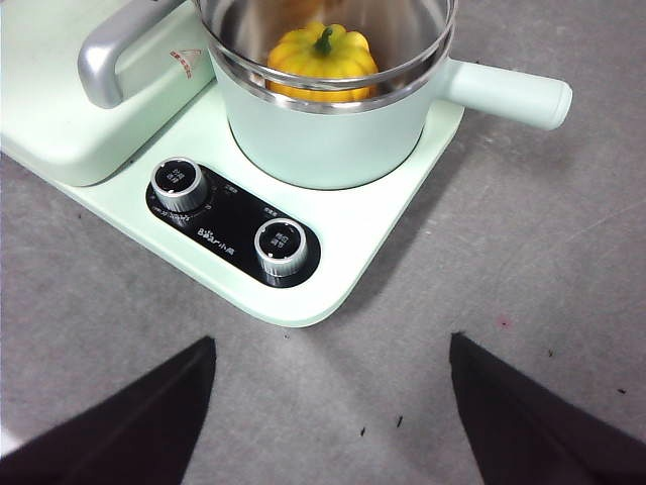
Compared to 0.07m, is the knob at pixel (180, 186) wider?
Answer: No.
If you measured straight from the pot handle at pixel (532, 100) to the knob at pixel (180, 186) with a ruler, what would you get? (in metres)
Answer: 0.233m.
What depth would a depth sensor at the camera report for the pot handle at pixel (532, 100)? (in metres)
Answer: 0.288m.
